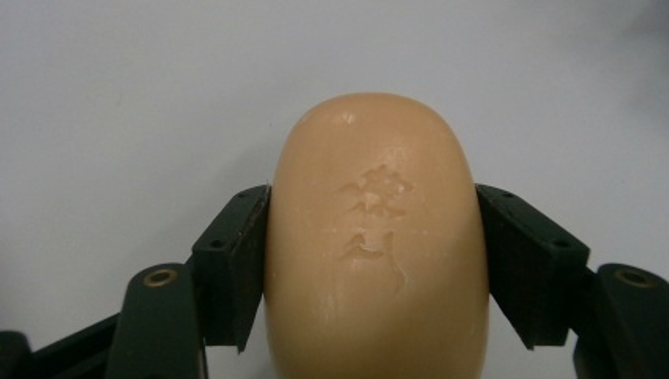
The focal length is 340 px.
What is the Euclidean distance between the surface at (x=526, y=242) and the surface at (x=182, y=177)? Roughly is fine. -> 14 cm
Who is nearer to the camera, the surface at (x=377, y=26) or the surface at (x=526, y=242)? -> The surface at (x=526, y=242)
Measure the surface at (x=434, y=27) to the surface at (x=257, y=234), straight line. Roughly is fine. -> 18 cm
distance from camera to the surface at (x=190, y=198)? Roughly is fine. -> 15 cm
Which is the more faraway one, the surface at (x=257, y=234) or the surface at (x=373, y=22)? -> The surface at (x=373, y=22)
